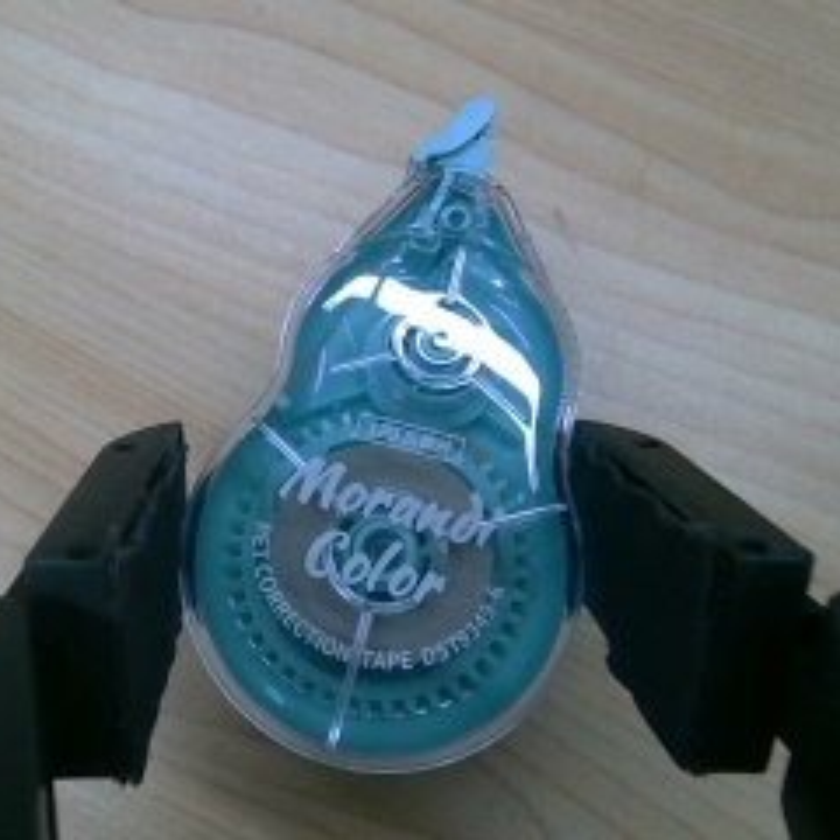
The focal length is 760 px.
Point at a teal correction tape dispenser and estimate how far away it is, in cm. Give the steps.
Location: (379, 572)
Edge pixels: (230, 439), (569, 433)
Size in the image = √((569 - 230)² + (439 - 433)²) = 339 px
Physical size ≈ 4.0 cm
Distance from the camera = focal length · physical size / size in the image = 760 · 4.0 / 339 = 9.0 cm
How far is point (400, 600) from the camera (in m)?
0.085
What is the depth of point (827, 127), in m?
0.151
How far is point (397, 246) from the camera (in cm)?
9.3
